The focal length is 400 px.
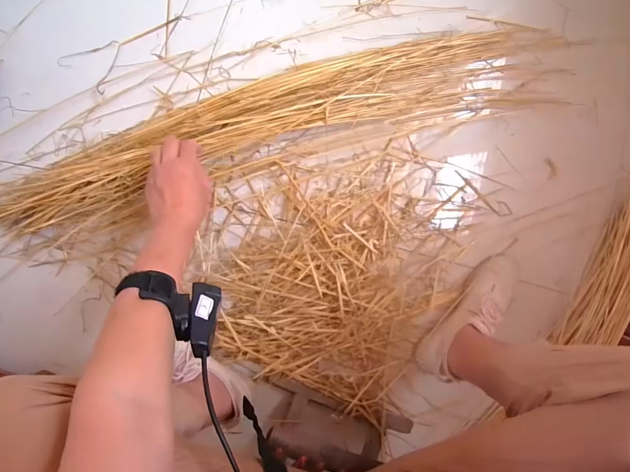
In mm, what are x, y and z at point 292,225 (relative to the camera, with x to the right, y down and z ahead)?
(-33, -16, 592)

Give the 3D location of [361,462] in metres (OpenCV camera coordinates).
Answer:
(0.059, 0.303, 0.478)

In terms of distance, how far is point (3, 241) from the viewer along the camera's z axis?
0.56 metres

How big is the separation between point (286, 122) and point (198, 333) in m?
0.34

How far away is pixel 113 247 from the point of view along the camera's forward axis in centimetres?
58.5

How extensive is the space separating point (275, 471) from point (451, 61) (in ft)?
2.10

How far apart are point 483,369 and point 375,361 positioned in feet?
0.72

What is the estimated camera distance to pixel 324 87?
561 mm

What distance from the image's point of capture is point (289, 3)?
57.3 cm

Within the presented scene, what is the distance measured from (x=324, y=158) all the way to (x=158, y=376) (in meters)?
0.41

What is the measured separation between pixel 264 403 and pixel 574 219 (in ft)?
2.17

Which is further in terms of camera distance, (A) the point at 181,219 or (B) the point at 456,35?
(B) the point at 456,35

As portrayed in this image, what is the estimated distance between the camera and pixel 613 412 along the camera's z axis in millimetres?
238

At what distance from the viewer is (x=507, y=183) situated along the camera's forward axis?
0.63 m

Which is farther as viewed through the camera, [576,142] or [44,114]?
[576,142]

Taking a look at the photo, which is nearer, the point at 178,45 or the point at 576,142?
the point at 178,45

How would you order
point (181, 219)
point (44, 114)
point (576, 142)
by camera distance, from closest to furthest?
point (181, 219), point (44, 114), point (576, 142)

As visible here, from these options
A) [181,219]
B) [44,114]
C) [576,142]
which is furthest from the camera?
[576,142]

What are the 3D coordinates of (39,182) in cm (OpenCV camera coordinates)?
(-43.8, -9.4, 52.8)

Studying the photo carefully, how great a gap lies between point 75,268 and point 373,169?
51.3cm

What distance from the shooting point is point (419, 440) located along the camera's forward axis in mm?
676

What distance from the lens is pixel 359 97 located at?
22.19 inches

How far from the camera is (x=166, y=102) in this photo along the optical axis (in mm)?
571
